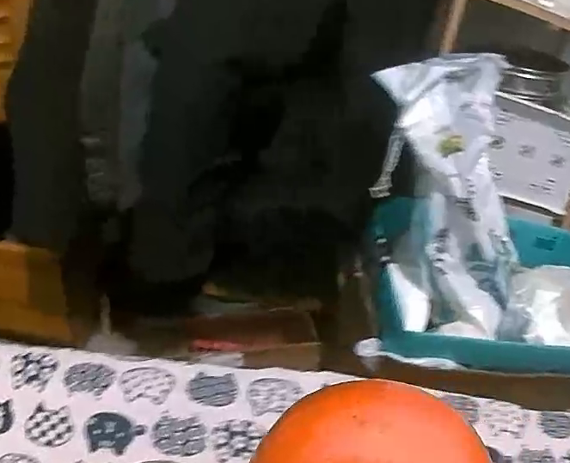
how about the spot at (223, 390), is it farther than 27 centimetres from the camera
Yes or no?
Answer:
Yes
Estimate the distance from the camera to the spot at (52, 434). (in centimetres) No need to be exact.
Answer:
Roughly 36 centimetres
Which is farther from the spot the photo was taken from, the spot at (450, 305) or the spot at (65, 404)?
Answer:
The spot at (450, 305)
